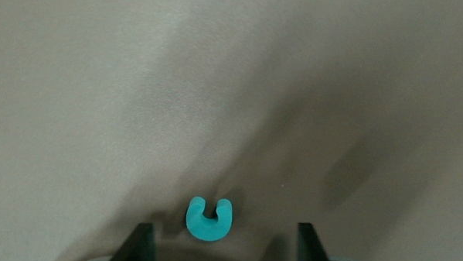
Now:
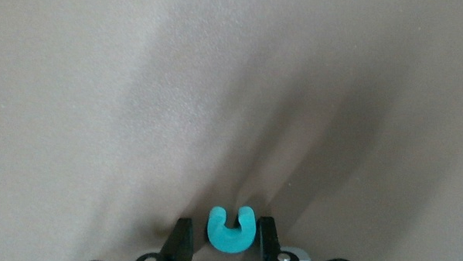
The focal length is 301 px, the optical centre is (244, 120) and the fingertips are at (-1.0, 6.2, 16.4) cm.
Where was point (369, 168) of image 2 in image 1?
[361, 170]
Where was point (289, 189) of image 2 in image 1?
[282, 189]
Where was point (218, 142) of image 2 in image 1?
[221, 137]
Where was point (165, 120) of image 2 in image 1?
[173, 111]
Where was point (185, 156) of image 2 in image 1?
[188, 147]
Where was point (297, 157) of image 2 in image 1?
[293, 158]
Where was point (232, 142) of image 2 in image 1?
[234, 139]
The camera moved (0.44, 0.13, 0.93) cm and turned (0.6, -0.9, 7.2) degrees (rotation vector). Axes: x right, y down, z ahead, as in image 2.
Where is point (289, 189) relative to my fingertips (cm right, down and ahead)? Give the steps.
Same point in image 1: (282, 189)
Lens distortion: small
With the camera's turn undone = (282, 189) rotated by (-0.6, 0.9, -7.2) degrees = (295, 187)
Parallax in x = 295 - 289 = 6 px, too small to triangulate
Depth by eye ≈ 15.3 cm
Right of the camera = (x - centre x) * depth / focal length = (289 - 244) * 15.3 / 301 = 2.3 cm
Down from the camera = (y - centre y) * depth / focal length = (189 - 120) * 15.3 / 301 = 3.5 cm
From the fingertips = (right, down, depth) - fingertips = (2.3, 3.5, 15.3) - (-1.0, 6.2, 16.4) = (3.3, -2.7, -1.1) cm
Would closing now pinch that exact spot? no
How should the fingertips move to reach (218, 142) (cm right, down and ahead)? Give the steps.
Same point in image 1: (221, 137)
Lens distortion: small
With the camera's turn undone = (221, 137) rotated by (-0.6, 0.9, -7.2) degrees = (228, 143)
Parallax in x = 228 - 218 = 10 px
Pixels from centre = 228 - 244 = -16 px
Depth = (focal length * move right - pixels from centre * move ahead) / parallax = (301 * 0.44 - (-16) * 0.93) / 10 = (132.44 - (-14.88)) / 10 = 147.32 / 10 = 14.7 cm
Right of the camera = (x - centre x) * depth / focal length = (218 - 244) * 14.7 / 301 = -1.3 cm
Down from the camera = (y - centre y) * depth / focal length = (142 - 120) * 14.7 / 301 = 1.1 cm
From the fingertips = (right, down, depth) - fingertips = (-1.3, 1.1, 14.7) - (-1.0, 6.2, 16.4) = (-0.3, -5.1, -1.7) cm
Would closing now pinch that exact spot? no
